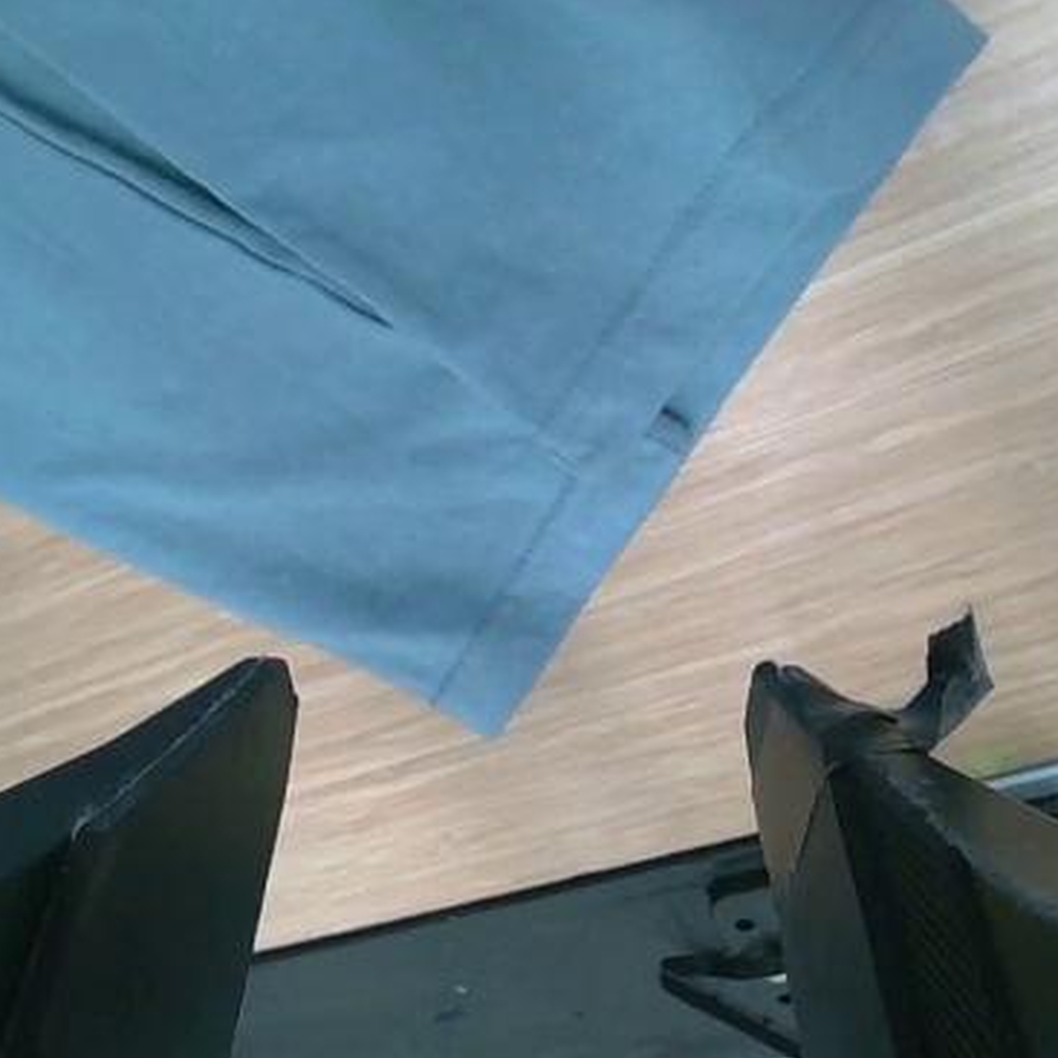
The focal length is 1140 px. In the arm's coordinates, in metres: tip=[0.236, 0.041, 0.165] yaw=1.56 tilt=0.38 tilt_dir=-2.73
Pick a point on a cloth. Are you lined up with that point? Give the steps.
Cloth: pixel (316, 224)
Where the gripper would land: (623, 312)
Error right in the picture: about -0.076 m
Error up in the picture: about 0.018 m
Picture right, in the arm's axes = (cos(yaw), sin(yaw)) = (cos(1.56), sin(1.56)) = (0.011, 1.000)
Picture up, in the arm's axes = (-sin(yaw), cos(yaw)) = (-1.000, 0.011)
Move = error right * picture right + error up * picture up = -0.076 * (0.011, 1.000) + 0.018 * (-1.000, 0.011) = (-0.019, -0.076) m
Goal = tip + move = (0.236, 0.041) + (-0.019, -0.076) = (0.217, -0.035) m
Distance to move = sqrt((-0.019)^2 + (-0.076)^2) = 0.078 m
Lined up (within 0.02 m)? 0.078 >= 0.02, so no
